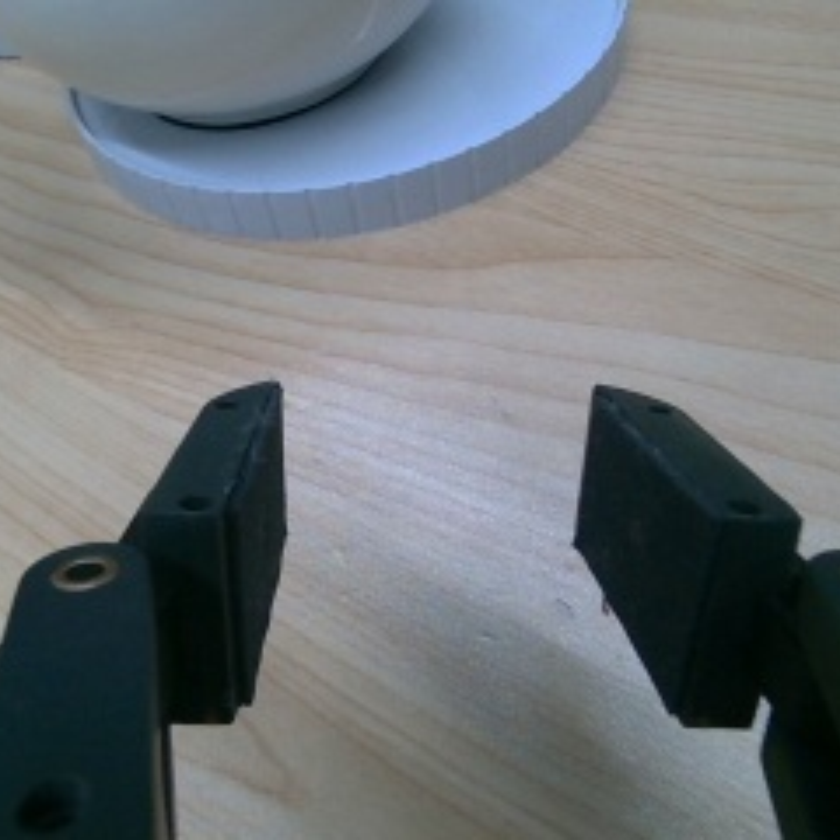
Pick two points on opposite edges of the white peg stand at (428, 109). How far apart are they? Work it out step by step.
True size ~ 14.0 cm
Endpoints: (115, 188), (618, 63)
Size in the image = sqrt((618 - 115)**2 + (188 - 63)**2) = 518 px
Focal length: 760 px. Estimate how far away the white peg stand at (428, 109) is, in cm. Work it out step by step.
Distance = focal length * true size / size in the image = 760 * 14.0 / 518 = 20.5 cm
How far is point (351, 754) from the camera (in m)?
0.123
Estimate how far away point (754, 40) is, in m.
0.213
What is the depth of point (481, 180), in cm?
18.8
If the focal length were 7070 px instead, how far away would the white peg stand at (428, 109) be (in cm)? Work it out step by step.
Distance = focal length * true size / size in the image = 7070 * 14.0 / 518 = 191.1 cm
